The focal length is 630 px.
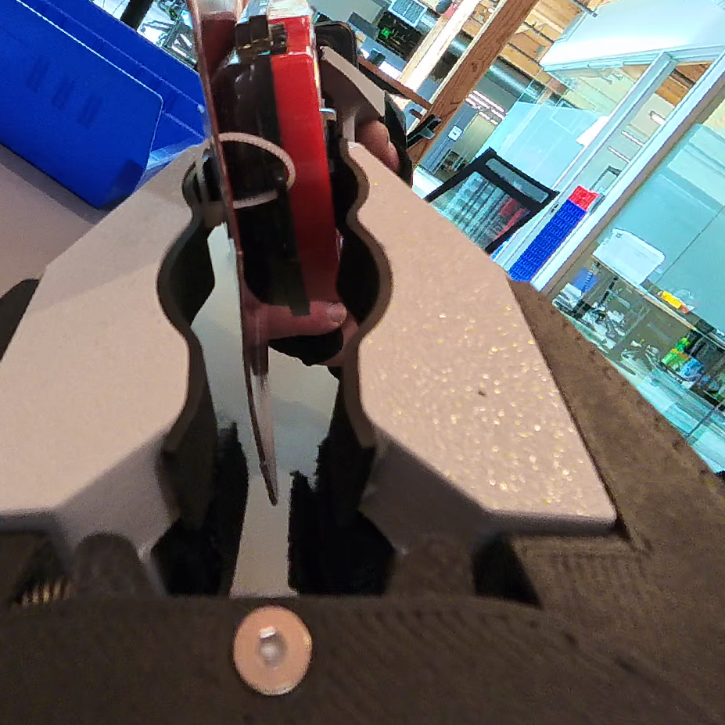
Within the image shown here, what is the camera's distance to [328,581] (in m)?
0.296

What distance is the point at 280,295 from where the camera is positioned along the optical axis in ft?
0.425

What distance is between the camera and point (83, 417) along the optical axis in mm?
72

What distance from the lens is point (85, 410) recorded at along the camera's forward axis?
7.3cm

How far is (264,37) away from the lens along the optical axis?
106mm

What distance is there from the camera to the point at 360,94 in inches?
9.70

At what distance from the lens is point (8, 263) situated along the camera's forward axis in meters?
0.323

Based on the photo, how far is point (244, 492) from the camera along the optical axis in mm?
318

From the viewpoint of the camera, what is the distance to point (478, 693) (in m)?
0.056
